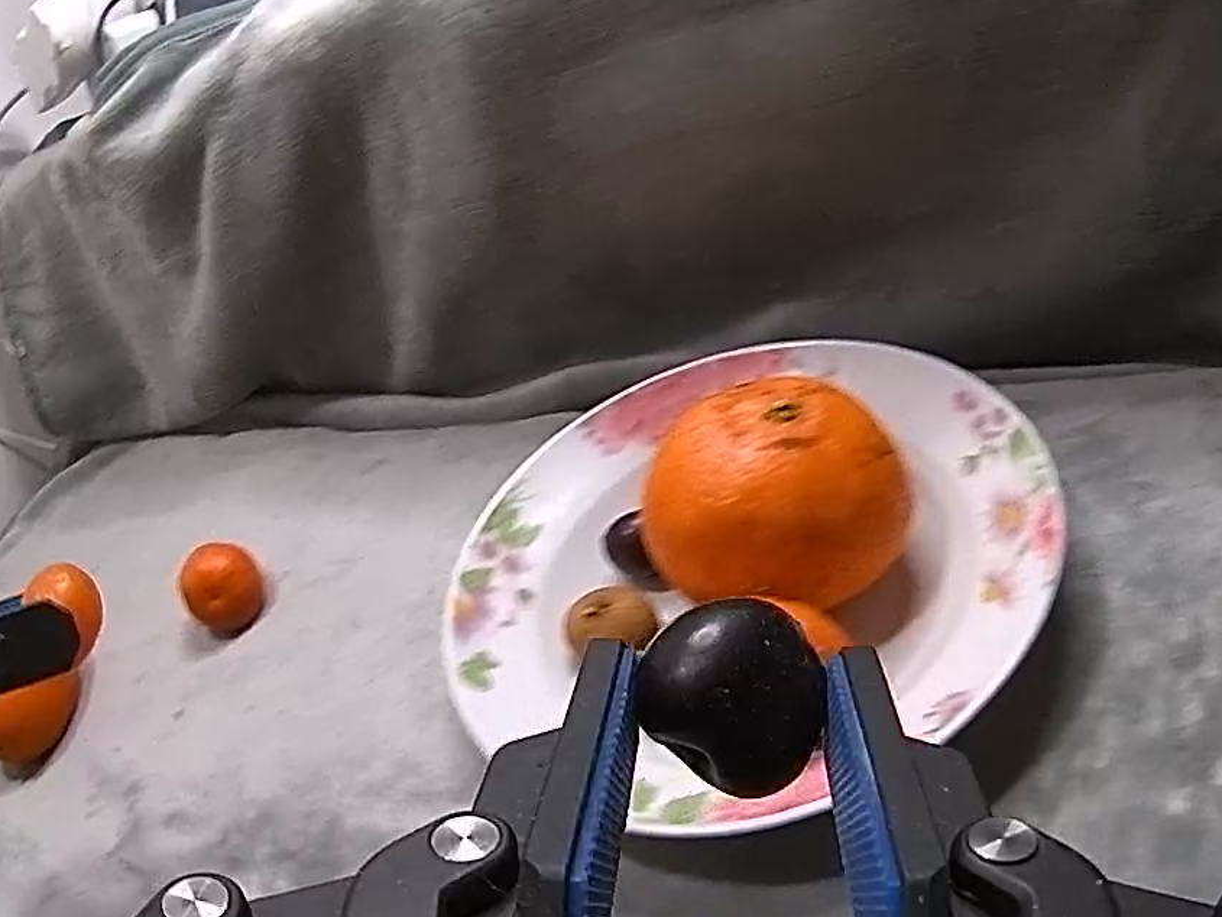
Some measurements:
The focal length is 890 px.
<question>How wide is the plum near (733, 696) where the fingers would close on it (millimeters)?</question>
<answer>approx. 27mm</answer>
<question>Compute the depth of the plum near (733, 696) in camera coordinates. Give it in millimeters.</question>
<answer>approx. 111mm</answer>
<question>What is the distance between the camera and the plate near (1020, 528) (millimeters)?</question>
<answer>approx. 224mm</answer>
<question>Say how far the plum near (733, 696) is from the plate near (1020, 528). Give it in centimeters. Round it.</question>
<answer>approx. 14cm</answer>
